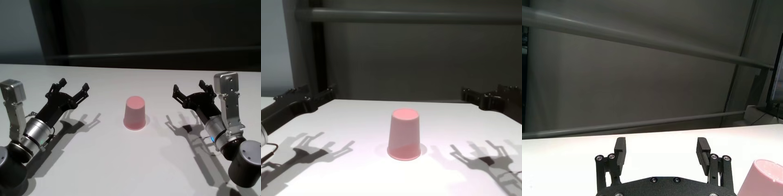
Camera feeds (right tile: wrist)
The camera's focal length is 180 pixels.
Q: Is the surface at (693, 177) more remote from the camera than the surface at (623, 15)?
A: No
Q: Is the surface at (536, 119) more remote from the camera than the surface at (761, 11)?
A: No
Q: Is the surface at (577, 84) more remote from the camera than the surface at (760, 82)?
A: No
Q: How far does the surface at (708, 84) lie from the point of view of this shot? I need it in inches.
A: 49.7 inches
